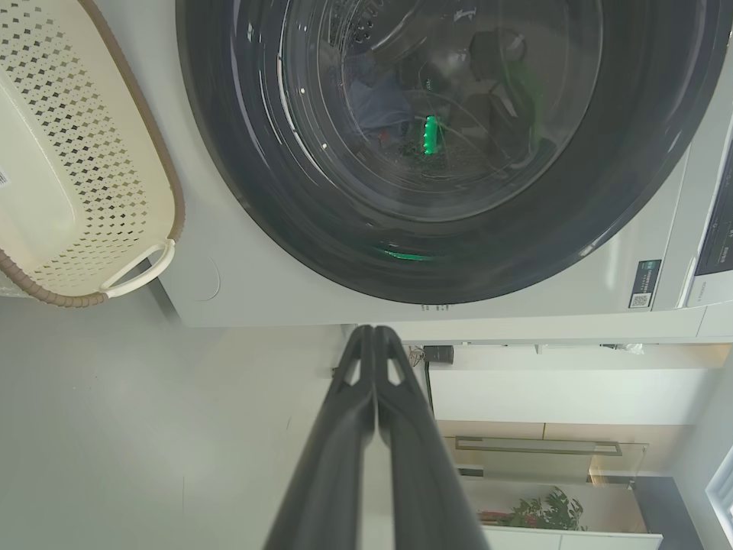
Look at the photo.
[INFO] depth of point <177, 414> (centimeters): 63
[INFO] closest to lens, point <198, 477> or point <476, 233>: point <476, 233>
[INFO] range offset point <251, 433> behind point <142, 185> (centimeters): 37
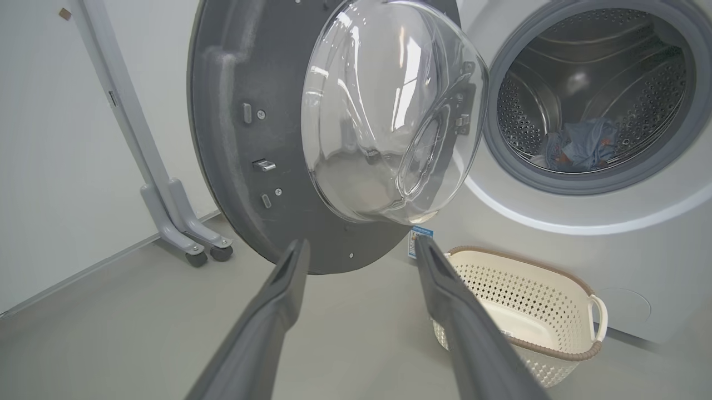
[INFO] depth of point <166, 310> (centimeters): 68
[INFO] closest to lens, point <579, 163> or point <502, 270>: point <579, 163>
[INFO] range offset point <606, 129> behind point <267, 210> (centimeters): 26
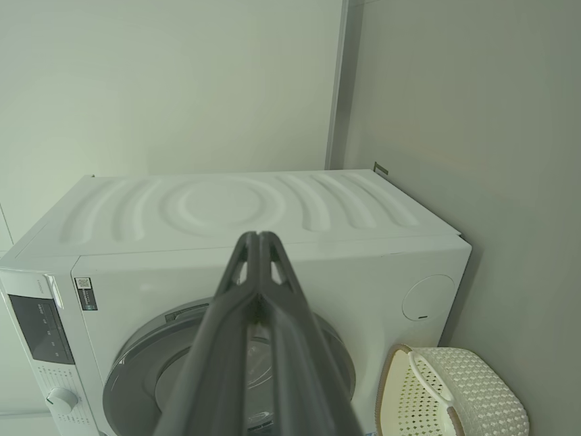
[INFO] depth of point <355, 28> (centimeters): 110
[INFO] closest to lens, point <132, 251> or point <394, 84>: point <132, 251>
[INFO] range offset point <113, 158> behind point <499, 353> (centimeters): 44
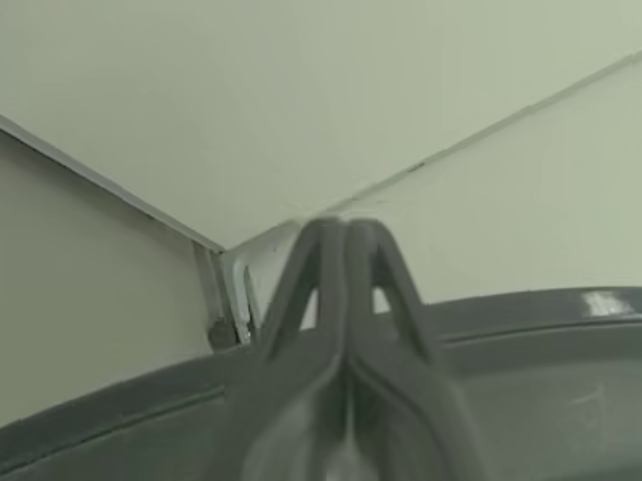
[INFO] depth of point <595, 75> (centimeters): 126
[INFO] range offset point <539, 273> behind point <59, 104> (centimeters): 22
